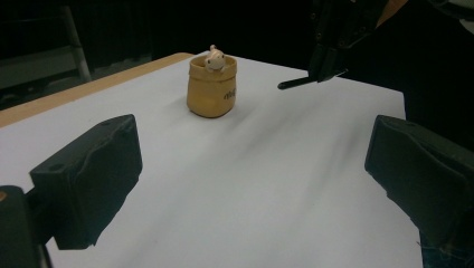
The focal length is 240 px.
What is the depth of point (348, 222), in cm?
23.3
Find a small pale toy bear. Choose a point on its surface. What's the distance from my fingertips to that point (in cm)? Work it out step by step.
Where the fingertips would meet: at (258, 138), depth ~ 11.2 cm
Small pale toy bear: at (215, 61), depth ~ 33.1 cm
Ahead = object depth - fingertip depth = 33.1 - 11.2 = 21.9 cm
Right of the fingertips ~ -4.0 cm
Down from the fingertips ~ -10.1 cm
Distance = sqrt(ahead**2 + right**2 + down**2) = sqrt(21.9**2 + (-4.0)**2 + (-10.1)**2) = 24.4 cm
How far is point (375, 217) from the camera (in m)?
0.24
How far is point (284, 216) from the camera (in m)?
0.24
